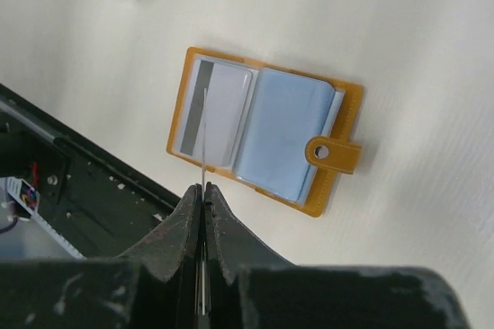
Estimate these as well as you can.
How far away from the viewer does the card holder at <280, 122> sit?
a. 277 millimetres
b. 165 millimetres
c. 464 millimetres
a
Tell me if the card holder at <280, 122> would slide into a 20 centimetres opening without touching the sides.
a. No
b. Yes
b
